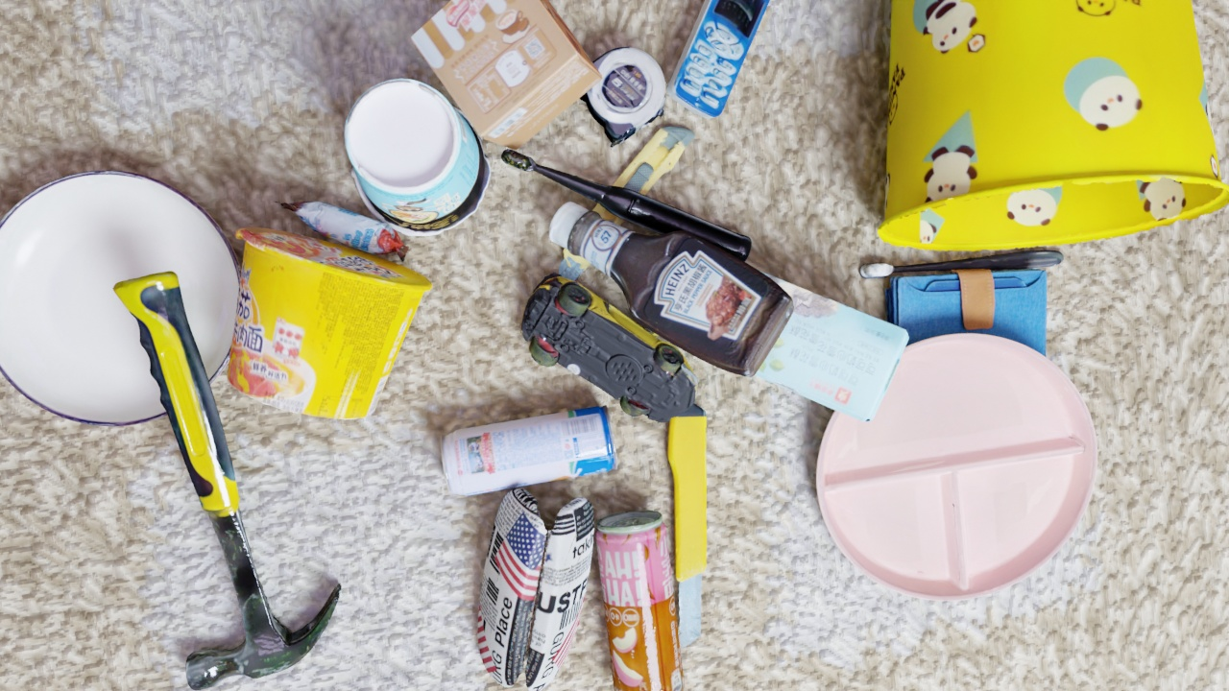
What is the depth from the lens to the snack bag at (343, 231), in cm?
68.6
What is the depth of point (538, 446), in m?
0.674
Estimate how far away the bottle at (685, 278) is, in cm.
67.2
